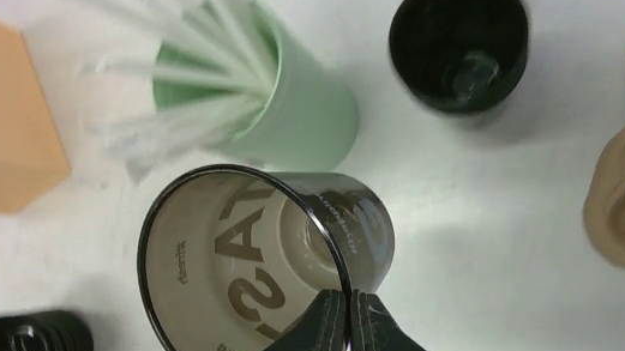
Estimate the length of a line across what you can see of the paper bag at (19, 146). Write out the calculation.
Actual span ≈ 22.7 cm
Opposite edges: (19, 31), (19, 210)
Apparent span = 210 - 31 = 179 px
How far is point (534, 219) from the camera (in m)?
0.39
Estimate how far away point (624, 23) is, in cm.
37.7
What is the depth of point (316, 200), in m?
0.16
